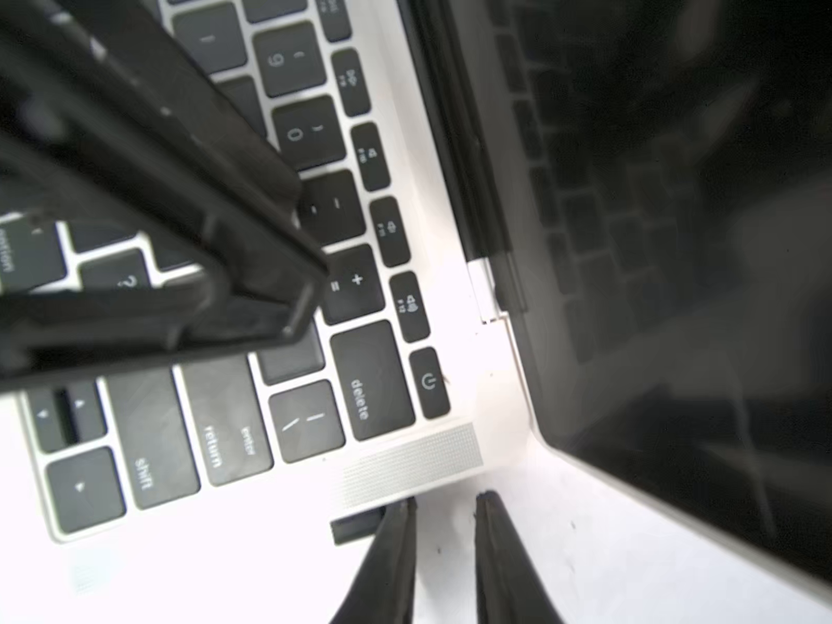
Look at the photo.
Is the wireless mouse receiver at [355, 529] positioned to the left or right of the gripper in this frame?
Left, I think.
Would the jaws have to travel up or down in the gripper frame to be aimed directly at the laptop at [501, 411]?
It's up in the gripper's frame.
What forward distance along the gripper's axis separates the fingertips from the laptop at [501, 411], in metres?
I'd say 0.012 metres.
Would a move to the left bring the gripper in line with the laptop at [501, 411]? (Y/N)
N
